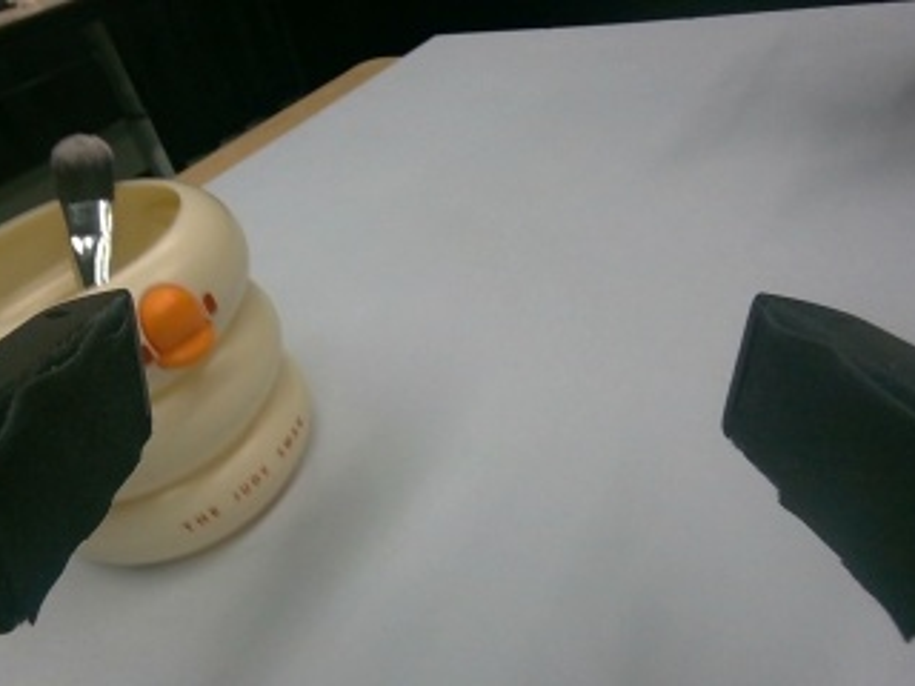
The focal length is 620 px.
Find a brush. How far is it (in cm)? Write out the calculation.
Position in the image: (87, 201)
Opposite edges: (64, 211), (112, 211)
Size in the image = 112 - 64 = 48 px
Physical size ≈ 1.6 cm
Depth = focal length * physical size / size in the image = 620 * 1.6 / 48 = 20.7 cm
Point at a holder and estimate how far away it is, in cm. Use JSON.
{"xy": [207, 413], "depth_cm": 17.9}
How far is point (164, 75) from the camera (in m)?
2.210
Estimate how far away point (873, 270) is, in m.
0.244
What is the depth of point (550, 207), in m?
0.335
